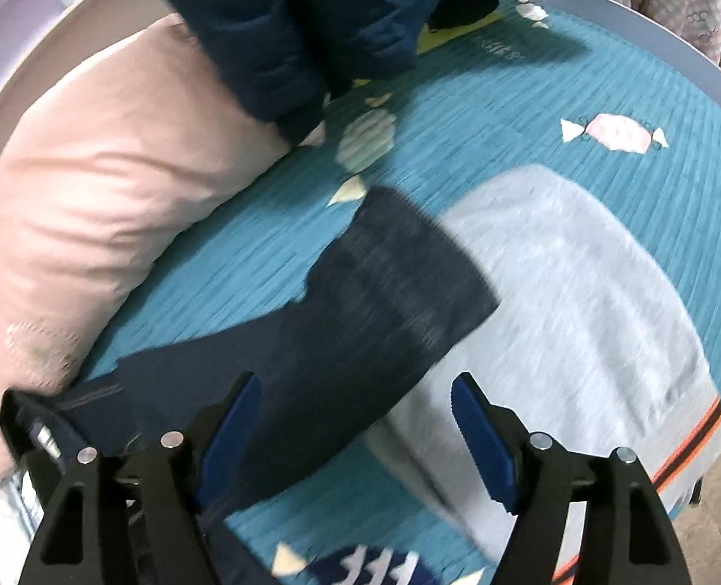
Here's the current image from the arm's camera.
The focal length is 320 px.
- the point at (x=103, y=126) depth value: 21.4 cm
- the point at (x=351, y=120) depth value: 35.0 cm
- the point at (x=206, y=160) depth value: 27.5 cm
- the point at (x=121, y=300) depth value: 32.6 cm
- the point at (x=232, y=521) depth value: 23.6 cm
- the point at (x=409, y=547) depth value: 19.3 cm
